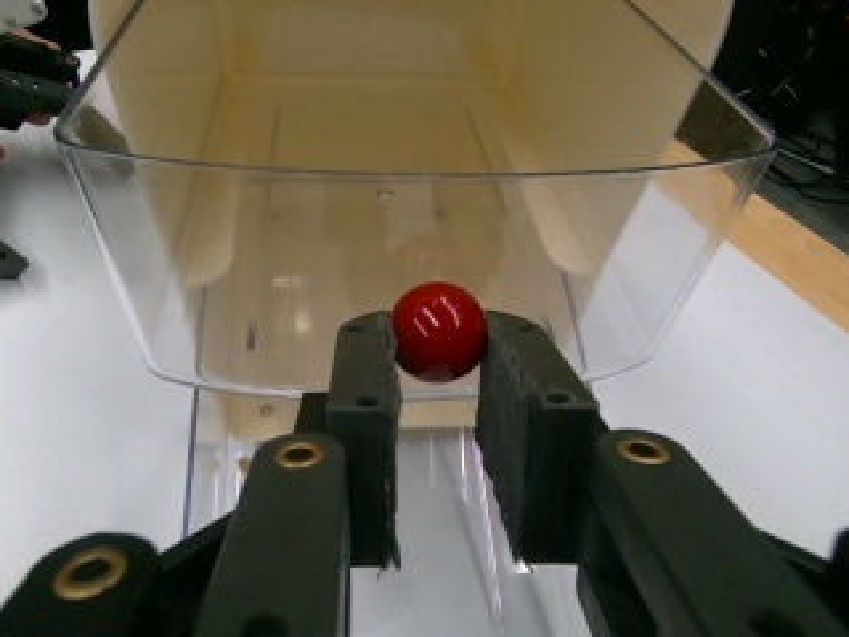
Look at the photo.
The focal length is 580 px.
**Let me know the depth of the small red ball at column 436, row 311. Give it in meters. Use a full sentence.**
Looking through the camera, the small red ball at column 436, row 311 is about 0.097 meters away.

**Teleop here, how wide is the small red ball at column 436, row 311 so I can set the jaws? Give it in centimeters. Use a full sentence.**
The span of the small red ball at column 436, row 311 from edge to edge is 1.6 centimeters.

